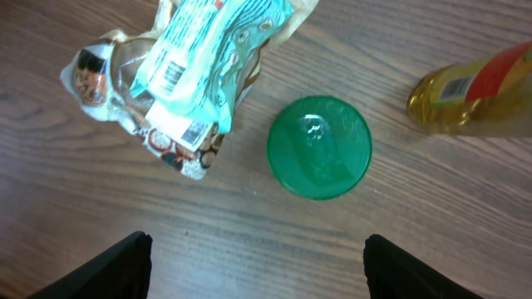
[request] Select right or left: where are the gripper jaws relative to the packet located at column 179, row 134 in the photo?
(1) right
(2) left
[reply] 1
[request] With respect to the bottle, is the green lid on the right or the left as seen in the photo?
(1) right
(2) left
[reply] 2
